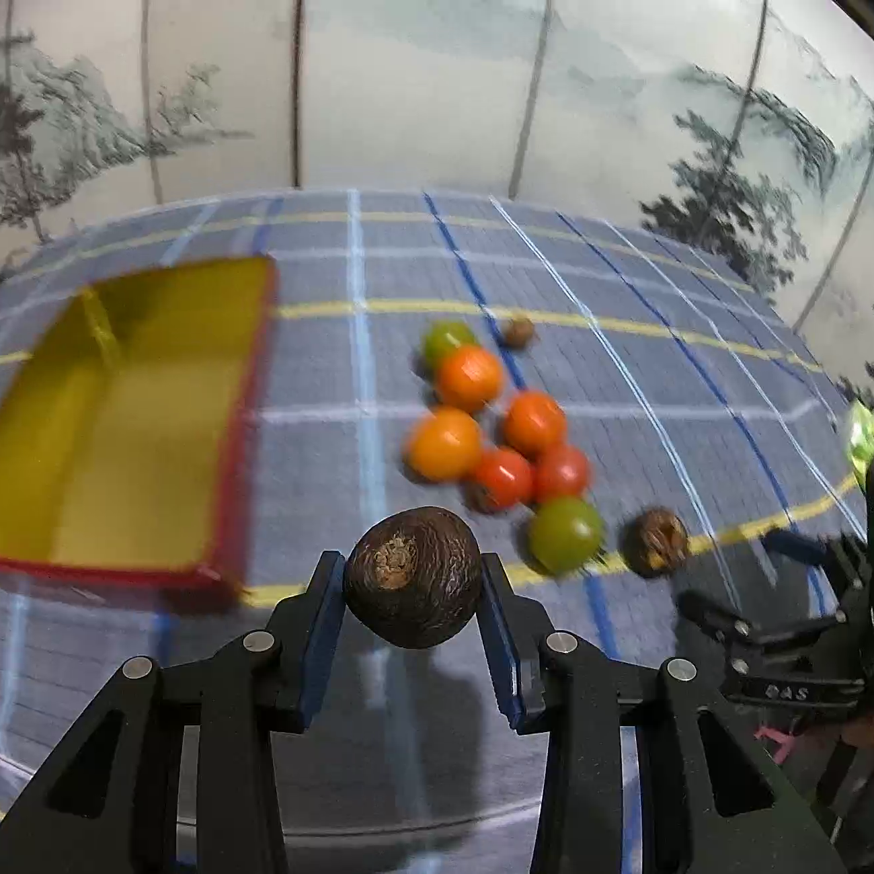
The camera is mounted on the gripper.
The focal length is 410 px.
- Compared with the dark brown fruit @ (x=411, y=581), does the green tomato @ (x=568, y=526) need the focus ring turned more toward infinity?
- Yes
- When passing the green tomato @ (x=568, y=526) over to the dark brown fruit @ (x=411, y=581), does the object travel leftward in the photo?
- Yes
- If the gripper traveled in a straight line from the camera to each object, which trip would be shorter, the green tomato @ (x=568, y=526) or the dark brown fruit @ (x=411, y=581)?
- The dark brown fruit
- If a robot wrongly reported which side of the green tomato @ (x=568, y=526) the dark brown fruit @ (x=411, y=581) is on, what did it report, right or left?
- Right
